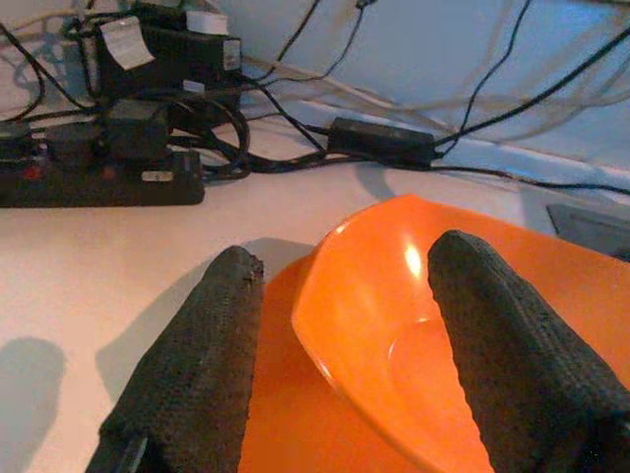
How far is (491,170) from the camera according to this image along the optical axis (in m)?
0.498

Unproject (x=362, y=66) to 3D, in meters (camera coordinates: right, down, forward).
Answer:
(0.054, -0.218, 0.503)

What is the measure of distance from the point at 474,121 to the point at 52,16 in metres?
0.530

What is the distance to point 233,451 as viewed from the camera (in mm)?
73

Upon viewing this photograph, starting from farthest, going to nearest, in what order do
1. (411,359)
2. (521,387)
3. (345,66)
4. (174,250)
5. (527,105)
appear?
(345,66) → (527,105) → (174,250) → (411,359) → (521,387)

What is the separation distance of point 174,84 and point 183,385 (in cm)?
49.4

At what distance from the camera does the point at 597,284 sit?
22.8 cm

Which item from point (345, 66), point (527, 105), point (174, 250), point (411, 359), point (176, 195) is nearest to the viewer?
point (411, 359)

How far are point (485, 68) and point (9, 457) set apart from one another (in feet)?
1.699

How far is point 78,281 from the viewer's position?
0.258 meters

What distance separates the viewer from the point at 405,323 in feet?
0.767

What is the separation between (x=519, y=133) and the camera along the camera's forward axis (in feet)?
1.611

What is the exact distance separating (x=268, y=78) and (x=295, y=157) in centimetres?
15.2

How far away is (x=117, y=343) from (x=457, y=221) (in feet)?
0.712

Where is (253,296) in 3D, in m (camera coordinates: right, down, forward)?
(-0.015, 0.013, 0.090)

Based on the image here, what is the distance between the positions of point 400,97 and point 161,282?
37.8cm

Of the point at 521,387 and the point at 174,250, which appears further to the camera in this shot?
the point at 174,250

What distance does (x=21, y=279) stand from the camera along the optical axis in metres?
0.252

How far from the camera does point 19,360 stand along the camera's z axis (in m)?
0.204

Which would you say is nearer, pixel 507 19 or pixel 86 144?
pixel 86 144

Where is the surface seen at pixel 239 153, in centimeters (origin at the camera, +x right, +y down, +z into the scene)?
(-8.1, -8.6, 40.0)

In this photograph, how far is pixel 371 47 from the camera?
489 millimetres

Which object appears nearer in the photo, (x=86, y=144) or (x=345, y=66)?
(x=86, y=144)
